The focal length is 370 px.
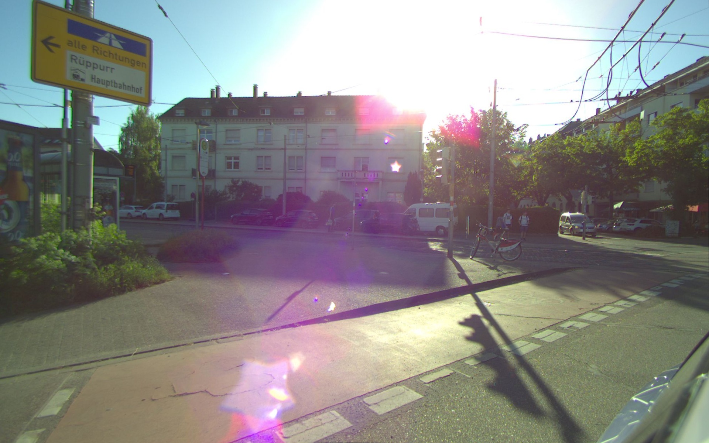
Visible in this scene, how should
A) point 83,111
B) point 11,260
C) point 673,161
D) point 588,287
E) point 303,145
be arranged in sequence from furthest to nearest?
point 303,145 → point 673,161 → point 588,287 → point 83,111 → point 11,260

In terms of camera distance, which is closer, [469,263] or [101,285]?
[101,285]

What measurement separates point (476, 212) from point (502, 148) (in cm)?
715

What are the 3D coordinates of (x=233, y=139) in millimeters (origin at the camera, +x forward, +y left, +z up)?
(49700, 15817, 10119)

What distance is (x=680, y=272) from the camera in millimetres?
9260

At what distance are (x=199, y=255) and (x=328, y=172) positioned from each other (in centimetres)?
3895

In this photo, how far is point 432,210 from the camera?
2502cm

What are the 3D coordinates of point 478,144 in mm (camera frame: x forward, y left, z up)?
(29366, -10294, 5626)

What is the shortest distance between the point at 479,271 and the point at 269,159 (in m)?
43.7

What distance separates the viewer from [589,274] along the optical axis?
8881mm

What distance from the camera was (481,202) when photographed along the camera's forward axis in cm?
3286

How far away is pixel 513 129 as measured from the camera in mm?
29620

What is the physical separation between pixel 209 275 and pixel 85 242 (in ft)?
7.12

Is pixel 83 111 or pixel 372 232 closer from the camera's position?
pixel 83 111

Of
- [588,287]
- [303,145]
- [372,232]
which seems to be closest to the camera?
[588,287]

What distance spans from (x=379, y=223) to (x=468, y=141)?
11.4 metres

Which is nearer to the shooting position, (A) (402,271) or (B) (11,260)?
(B) (11,260)

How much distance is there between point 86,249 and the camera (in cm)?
629

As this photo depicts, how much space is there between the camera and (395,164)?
47.0 metres

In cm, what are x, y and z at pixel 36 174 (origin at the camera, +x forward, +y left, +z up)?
(582, 498, 65)

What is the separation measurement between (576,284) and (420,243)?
876 cm

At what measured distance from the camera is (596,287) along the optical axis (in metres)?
7.38

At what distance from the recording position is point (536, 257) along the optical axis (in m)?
12.1
